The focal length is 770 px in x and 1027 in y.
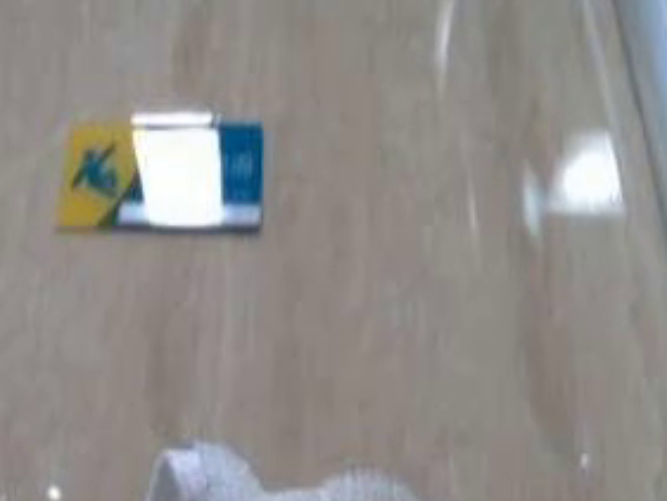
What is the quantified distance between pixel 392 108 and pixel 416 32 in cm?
5.2

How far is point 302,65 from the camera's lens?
1.622 ft

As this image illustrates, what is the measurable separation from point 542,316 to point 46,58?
1.053ft

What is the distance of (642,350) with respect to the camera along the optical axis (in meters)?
0.42

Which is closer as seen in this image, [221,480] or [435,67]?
[221,480]

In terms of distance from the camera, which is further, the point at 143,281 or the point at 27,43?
the point at 27,43

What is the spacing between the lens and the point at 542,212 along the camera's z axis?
0.45 m

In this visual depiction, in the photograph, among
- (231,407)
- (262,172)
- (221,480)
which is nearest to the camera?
(221,480)

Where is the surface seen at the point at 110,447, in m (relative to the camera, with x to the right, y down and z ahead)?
(-0.111, 0.073, 0.367)

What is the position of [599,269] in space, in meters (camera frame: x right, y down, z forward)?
(0.141, 0.009, 0.441)

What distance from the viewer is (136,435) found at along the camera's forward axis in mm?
372

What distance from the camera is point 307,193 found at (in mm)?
450

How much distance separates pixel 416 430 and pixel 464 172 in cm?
13.0

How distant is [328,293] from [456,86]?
0.14m

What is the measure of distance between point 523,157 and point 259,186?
15.4 centimetres

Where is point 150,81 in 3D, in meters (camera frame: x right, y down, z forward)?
(-0.115, -0.079, 0.480)

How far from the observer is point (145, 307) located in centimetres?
40.7

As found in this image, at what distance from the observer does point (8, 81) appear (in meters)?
0.47

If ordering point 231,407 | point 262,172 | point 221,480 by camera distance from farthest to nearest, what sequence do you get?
1. point 262,172
2. point 231,407
3. point 221,480

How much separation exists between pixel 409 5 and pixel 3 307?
29.2 centimetres

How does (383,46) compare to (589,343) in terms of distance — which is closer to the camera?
(589,343)

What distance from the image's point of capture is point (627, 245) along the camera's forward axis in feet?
1.47

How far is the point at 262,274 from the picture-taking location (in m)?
0.42
